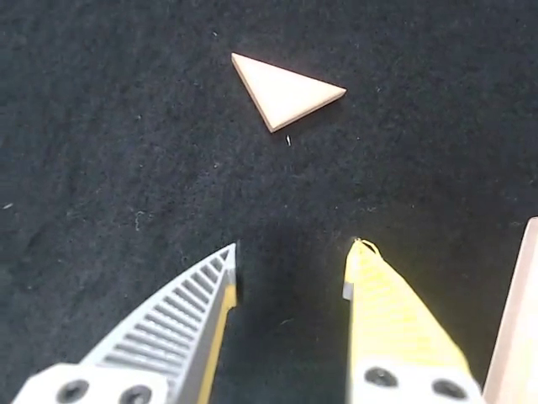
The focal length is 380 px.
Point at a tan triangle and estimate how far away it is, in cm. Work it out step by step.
Position in the image: (286, 89)
Edge pixels: (270, 131), (289, 71)
Size in the image = √((289 − 270)² + (131 − 71)²) = 63 px
Physical size ≈ 2.7 cm
Depth = focal length × physical size / size in the image = 380 × 2.7 / 63 = 16.3 cm
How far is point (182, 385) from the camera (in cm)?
7.6
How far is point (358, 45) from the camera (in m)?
0.170
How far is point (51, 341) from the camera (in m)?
0.147
